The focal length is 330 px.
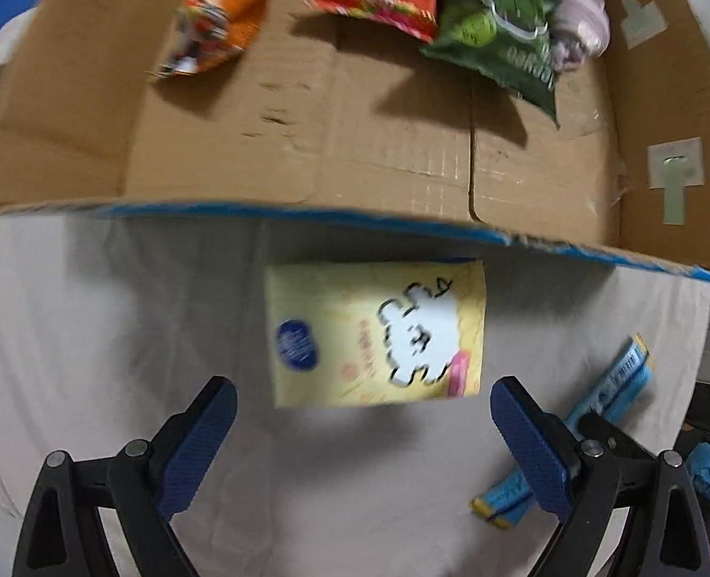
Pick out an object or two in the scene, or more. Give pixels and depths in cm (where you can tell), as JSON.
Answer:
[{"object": "blue packet", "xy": [622, 376], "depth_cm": 16.0}, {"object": "orange snack bag", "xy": [221, 2]}, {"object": "yellow tissue pack", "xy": [376, 333], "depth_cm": 12.0}, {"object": "green snack bag", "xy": [504, 29], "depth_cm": 10.3}, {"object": "box", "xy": [306, 210]}]

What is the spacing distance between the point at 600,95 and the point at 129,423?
1.233ft

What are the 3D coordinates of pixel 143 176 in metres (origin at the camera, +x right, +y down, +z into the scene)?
(-0.113, -0.059, 0.141)

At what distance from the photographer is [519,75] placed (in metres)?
0.12

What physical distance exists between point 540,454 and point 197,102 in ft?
0.68

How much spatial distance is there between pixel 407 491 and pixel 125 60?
297 millimetres

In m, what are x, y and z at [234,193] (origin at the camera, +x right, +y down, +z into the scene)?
(-0.058, -0.045, 0.145)

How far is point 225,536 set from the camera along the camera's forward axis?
164mm

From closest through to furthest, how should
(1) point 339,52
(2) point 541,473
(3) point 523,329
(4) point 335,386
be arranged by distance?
(2) point 541,473
(4) point 335,386
(1) point 339,52
(3) point 523,329

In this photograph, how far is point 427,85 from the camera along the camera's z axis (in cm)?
14.5

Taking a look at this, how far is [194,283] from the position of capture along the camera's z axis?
0.15 metres

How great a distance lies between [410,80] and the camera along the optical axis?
0.475 ft

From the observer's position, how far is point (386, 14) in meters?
0.12

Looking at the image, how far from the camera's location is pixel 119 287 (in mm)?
150

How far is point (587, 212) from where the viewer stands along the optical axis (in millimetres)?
154

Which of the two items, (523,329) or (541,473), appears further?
(523,329)

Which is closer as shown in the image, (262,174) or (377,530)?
(262,174)

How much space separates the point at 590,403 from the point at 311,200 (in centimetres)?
20.9
